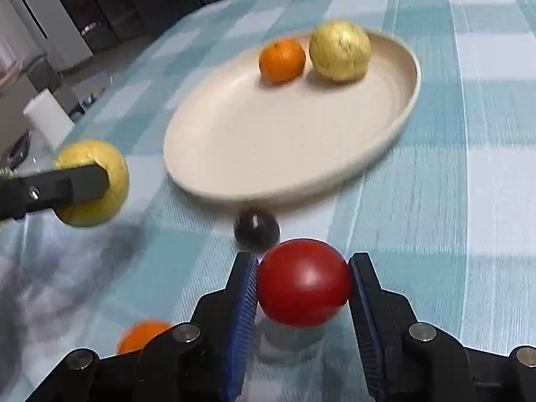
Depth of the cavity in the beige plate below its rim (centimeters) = 2.4
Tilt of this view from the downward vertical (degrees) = 46
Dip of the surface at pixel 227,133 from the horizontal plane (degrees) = 2
